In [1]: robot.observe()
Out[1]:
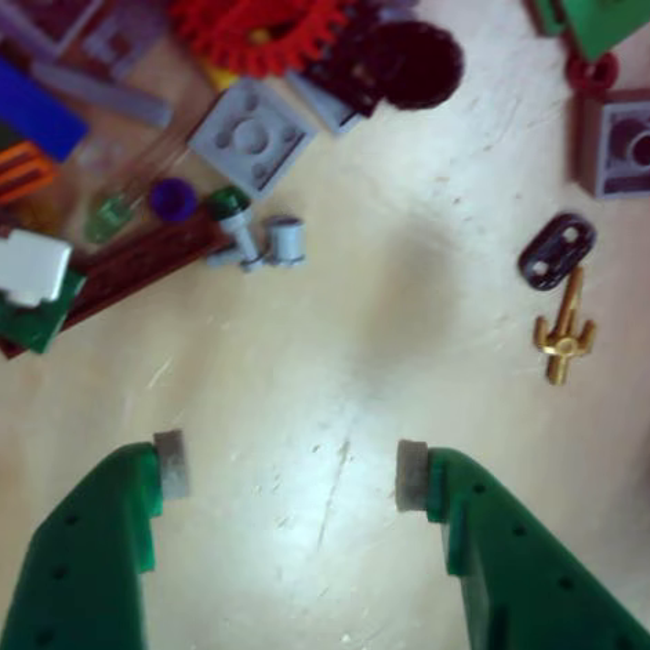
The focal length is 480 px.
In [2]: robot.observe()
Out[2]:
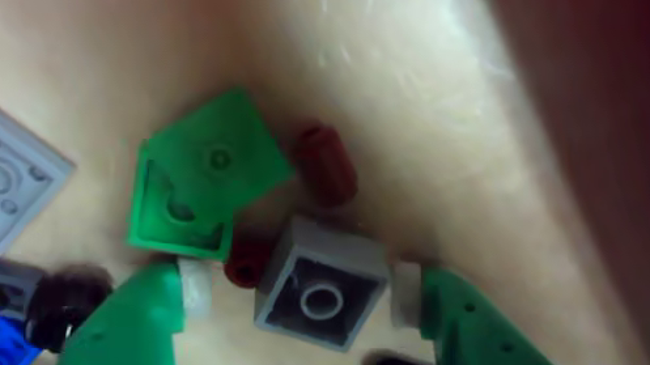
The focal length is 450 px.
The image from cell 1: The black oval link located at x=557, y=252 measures 17 millimetres across.
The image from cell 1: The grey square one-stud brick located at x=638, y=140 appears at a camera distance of 137 millimetres.
